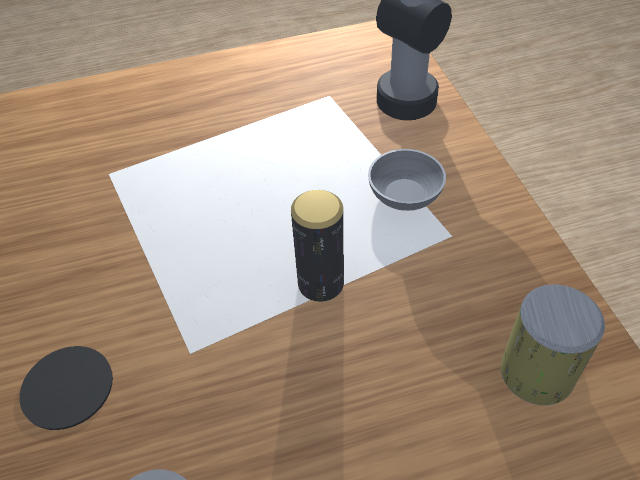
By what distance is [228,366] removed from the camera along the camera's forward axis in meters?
0.694

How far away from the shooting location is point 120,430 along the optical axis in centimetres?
65.2

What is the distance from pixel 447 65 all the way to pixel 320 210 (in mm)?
2087

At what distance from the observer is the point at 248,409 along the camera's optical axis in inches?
26.06

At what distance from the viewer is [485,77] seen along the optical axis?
8.242 ft

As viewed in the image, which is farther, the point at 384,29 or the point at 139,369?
the point at 384,29

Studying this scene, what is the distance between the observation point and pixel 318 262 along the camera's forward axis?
2.241 ft

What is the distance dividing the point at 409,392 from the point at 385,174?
0.304m

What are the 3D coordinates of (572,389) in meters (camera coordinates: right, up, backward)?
(0.250, -0.148, -0.649)

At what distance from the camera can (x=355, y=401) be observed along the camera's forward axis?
0.664m

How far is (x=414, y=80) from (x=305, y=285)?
0.358 m

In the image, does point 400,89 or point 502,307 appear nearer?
point 502,307

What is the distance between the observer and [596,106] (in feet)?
7.812

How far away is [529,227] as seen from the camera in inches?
31.69

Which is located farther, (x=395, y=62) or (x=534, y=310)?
(x=395, y=62)

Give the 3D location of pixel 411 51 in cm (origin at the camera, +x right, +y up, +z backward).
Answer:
(12.2, 25.0, -87.1)

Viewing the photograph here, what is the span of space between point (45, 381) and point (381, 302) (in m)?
0.369
